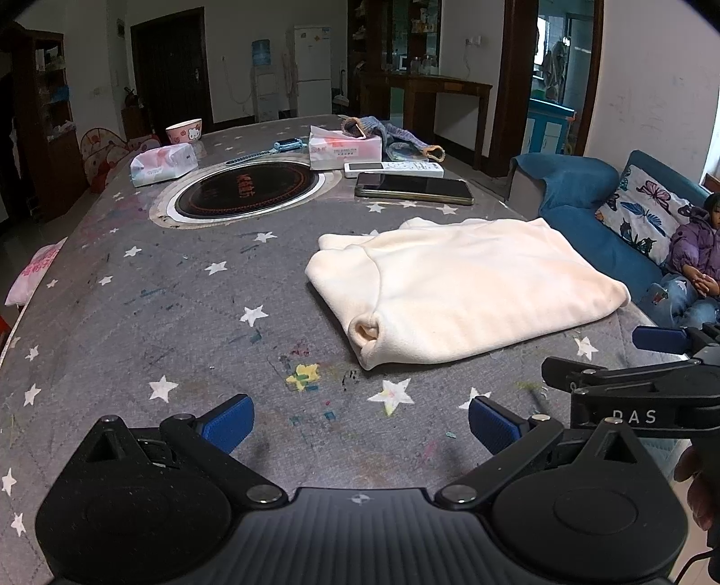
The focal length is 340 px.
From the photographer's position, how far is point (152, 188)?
1.677 ft

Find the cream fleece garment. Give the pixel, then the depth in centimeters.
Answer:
[464,288], 24.4 centimeters

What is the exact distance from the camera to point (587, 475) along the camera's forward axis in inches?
2.09

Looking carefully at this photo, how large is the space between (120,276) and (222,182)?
0.889 ft

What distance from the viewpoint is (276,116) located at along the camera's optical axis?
396.8 centimetres

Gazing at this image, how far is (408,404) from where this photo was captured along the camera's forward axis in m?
0.200

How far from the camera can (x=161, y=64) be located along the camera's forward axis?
2.818 metres

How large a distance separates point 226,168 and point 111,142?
3696 millimetres

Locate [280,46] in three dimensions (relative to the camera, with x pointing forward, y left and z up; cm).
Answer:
(329.6, 109.4, 362.3)

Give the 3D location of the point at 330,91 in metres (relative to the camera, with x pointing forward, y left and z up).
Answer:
(3.733, 0.423, 3.015)

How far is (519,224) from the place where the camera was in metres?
0.326

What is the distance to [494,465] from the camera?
67 millimetres

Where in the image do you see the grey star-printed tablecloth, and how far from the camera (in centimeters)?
[135, 315], 25.5 centimeters

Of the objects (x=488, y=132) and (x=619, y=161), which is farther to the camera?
(x=488, y=132)

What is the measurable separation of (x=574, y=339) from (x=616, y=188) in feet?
5.217

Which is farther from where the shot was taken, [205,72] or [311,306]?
[205,72]

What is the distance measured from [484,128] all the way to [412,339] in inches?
106.61

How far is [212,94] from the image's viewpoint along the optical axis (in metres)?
3.455

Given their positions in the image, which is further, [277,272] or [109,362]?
[277,272]
